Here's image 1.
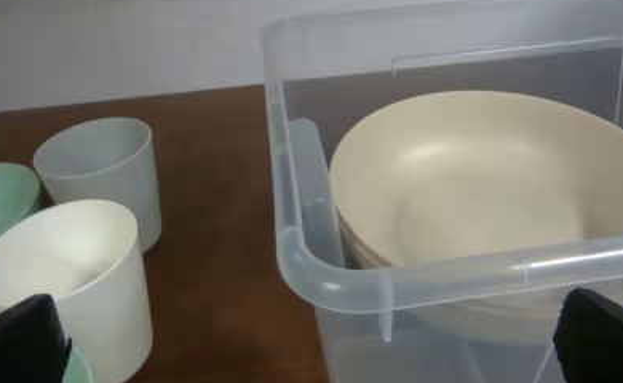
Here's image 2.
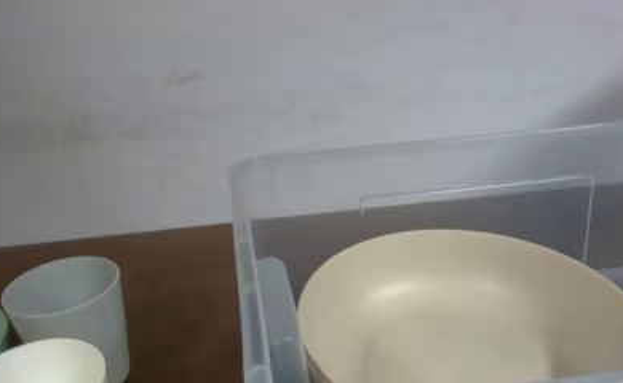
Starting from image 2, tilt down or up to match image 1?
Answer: down
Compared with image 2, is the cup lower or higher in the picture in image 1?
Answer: higher
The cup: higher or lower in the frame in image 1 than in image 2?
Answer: higher
